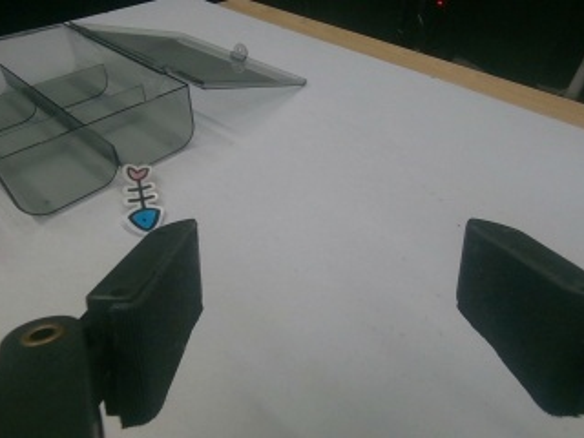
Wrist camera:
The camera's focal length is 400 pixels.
* **the fish near (x=143, y=198) camera depth:** 9.6in.
* **depth of the spot at (x=446, y=156):** 11.5in.
* **range to the spot at (x=276, y=177):** 10.5in.
* **sensor-to-spot at (x=568, y=37) distance:** 59.3in.
